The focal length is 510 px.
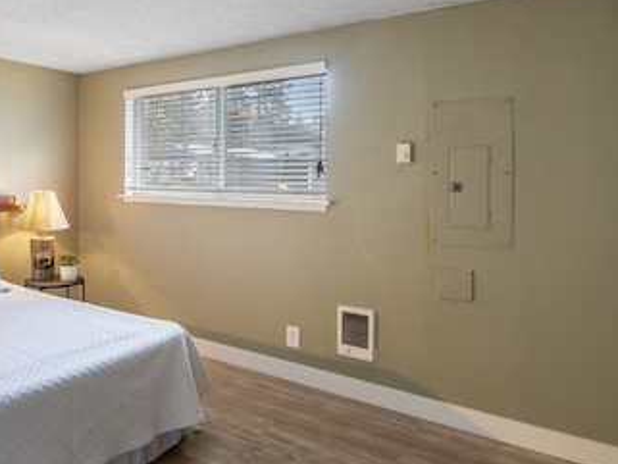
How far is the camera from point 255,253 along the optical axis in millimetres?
3657

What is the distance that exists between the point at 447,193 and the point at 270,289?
1.32 metres

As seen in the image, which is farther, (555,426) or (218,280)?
(218,280)

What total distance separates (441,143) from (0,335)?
2.55m

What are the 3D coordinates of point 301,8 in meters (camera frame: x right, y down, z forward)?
(-0.05, -1.29, 2.88)

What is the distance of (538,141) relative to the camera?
9.49ft

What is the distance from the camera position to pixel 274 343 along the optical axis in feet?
12.0

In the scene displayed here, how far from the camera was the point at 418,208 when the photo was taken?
317 cm

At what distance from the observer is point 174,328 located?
107 inches

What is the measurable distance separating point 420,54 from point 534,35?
0.55m

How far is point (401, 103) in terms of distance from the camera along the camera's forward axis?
3147mm

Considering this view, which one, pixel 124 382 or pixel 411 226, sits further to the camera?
pixel 411 226

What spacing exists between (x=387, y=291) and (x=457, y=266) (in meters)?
0.42

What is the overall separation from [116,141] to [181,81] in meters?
0.85

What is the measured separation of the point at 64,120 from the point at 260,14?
7.46 ft

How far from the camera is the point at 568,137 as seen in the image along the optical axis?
283cm

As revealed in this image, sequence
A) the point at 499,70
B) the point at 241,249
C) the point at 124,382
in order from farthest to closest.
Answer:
the point at 241,249
the point at 499,70
the point at 124,382

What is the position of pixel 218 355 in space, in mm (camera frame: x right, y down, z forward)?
(-704, 902, 3878)

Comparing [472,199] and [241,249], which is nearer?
[472,199]

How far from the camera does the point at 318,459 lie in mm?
2701

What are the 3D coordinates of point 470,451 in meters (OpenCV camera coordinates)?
(0.75, 1.07, 2.97)

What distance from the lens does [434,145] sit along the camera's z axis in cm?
309

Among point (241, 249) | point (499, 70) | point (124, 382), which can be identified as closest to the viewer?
point (124, 382)
